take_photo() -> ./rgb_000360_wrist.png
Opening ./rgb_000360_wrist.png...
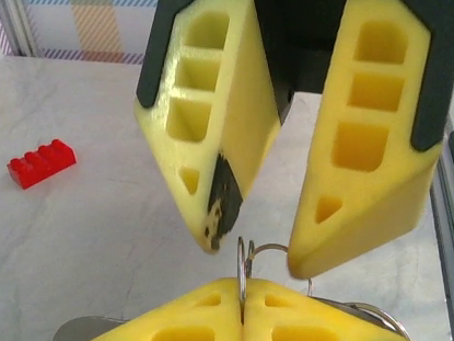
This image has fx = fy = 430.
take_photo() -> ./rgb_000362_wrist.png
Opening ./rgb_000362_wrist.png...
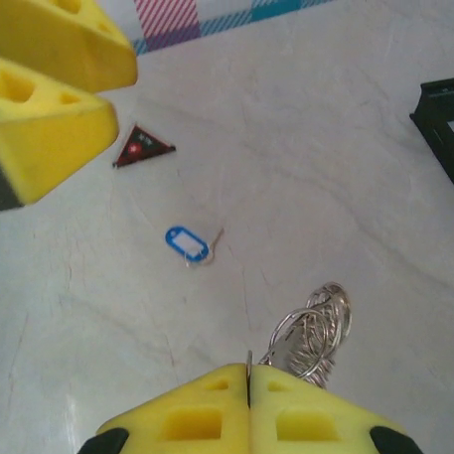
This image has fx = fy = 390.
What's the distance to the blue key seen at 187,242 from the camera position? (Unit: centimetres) 36.7 cm
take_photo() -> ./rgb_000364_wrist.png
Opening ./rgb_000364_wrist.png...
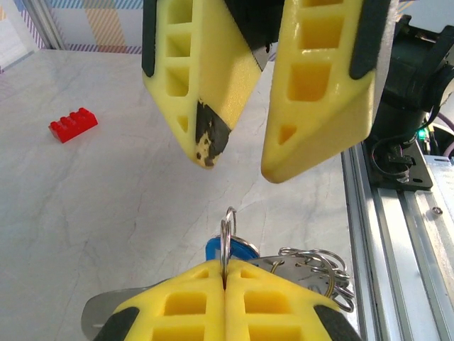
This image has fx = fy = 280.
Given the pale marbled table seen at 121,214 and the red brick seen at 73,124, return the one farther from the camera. the red brick
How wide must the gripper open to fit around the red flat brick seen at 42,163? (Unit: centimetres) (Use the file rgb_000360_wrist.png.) 3.3 cm
